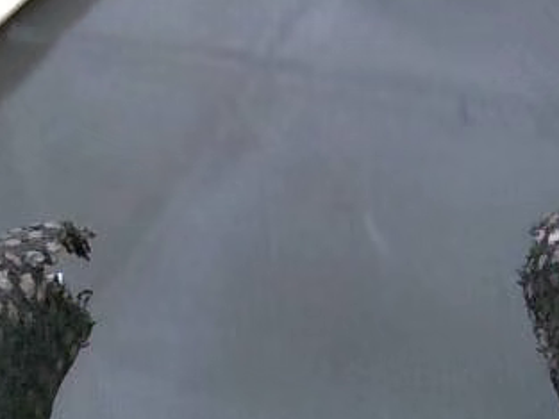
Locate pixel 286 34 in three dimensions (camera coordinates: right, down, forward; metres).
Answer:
(0.003, -0.071, 0.292)

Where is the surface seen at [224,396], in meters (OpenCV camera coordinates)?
(-0.014, 0.046, 0.176)

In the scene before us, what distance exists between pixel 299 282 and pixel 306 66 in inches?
4.16

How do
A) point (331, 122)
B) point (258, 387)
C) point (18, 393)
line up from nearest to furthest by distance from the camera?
point (18, 393), point (258, 387), point (331, 122)

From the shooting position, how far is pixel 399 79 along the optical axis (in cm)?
27.2

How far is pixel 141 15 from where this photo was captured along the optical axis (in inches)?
11.71

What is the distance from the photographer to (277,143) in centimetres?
24.7

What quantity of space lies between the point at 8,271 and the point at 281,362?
0.371 ft

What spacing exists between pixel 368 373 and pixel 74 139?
0.128 meters

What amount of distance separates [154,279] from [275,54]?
0.386 feet

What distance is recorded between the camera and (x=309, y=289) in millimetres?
202

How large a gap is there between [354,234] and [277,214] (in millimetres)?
24

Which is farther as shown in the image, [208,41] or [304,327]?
[208,41]

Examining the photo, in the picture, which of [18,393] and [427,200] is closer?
[18,393]

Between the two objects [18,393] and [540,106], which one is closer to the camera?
[18,393]

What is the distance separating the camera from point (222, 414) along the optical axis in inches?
6.81

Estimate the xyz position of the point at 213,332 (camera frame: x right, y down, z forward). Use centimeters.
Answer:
(-1.8, 3.3, 19.1)

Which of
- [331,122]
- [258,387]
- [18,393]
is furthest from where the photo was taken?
[331,122]

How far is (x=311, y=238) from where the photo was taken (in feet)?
0.709

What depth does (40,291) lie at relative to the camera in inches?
3.27

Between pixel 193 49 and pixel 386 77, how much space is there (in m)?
0.076

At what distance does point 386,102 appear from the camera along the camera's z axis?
0.860 feet

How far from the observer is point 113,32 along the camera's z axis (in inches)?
11.34
